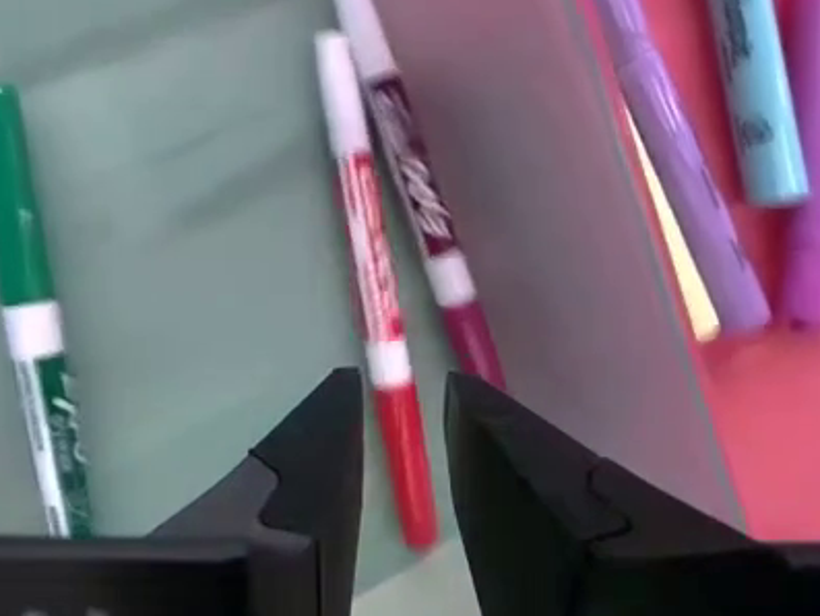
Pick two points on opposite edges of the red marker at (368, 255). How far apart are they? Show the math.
Physical span: about 13.5 cm
Opposite edges: (328, 32), (423, 550)
Apparent span = sqrt((423 - 328)^2 + (550 - 32)^2) = 527 px
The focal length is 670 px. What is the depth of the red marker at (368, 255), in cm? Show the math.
Distance = focal length * physical span / apparent span = 670 * 13.5 / 527 = 17.2 cm
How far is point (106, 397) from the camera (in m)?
0.15
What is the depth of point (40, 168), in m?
0.14
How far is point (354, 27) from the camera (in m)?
0.16
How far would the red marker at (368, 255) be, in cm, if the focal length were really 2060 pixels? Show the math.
Distance = focal length * physical span / apparent span = 2060 * 13.5 / 527 = 52.8 cm
